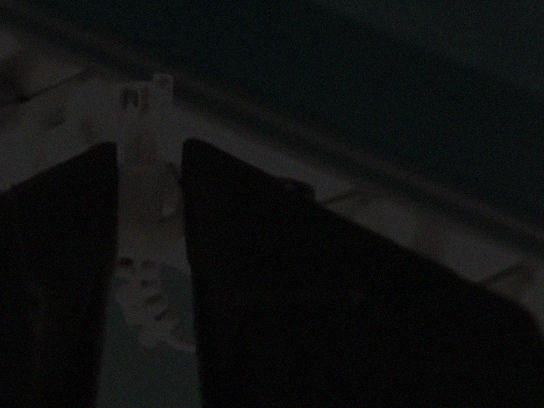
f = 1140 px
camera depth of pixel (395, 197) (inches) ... 7.8
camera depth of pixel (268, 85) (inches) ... 8.9
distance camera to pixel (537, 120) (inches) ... 8.7
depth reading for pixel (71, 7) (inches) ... 8.9
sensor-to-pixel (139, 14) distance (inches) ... 8.9
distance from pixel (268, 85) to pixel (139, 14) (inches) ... 1.2
